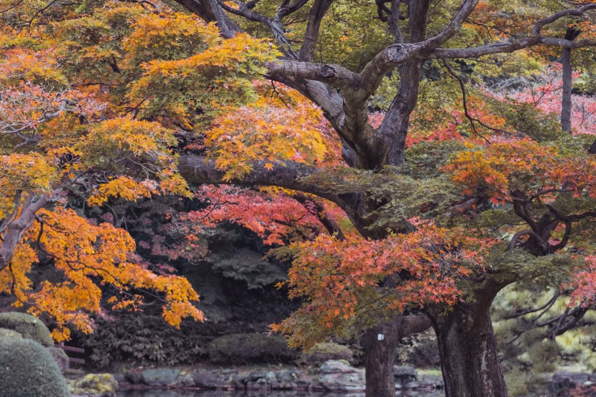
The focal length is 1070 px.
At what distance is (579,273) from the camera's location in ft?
30.8

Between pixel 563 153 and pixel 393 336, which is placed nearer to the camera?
pixel 563 153

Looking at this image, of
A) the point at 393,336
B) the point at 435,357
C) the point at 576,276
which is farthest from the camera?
the point at 435,357

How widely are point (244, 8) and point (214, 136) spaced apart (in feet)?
10.4

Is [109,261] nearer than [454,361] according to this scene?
No

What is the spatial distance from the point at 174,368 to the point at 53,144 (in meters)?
18.2

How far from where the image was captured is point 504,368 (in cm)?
1778

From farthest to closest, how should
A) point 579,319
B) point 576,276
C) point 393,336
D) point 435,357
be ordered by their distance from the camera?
point 435,357 > point 579,319 > point 393,336 > point 576,276

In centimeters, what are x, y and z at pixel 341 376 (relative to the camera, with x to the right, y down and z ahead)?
(98, 399, 2445)

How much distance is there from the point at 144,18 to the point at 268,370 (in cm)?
1797

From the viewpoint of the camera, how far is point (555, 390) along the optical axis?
1827 cm

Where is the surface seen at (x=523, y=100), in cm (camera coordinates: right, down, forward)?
(354, -154, 1666)

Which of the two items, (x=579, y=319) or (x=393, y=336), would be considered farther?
(x=579, y=319)

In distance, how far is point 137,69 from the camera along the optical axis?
8.22 metres

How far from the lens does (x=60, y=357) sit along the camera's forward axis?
75.9 ft

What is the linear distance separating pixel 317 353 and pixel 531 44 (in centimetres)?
1806

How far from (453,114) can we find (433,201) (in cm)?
411

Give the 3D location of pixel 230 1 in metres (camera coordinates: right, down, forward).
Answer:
(-0.68, -1.97, 10.61)

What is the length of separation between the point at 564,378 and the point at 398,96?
34.2 feet

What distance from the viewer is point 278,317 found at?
27.5 m

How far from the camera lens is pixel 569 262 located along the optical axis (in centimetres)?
789

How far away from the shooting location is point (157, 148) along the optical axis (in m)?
7.70

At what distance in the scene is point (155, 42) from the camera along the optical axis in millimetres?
8060
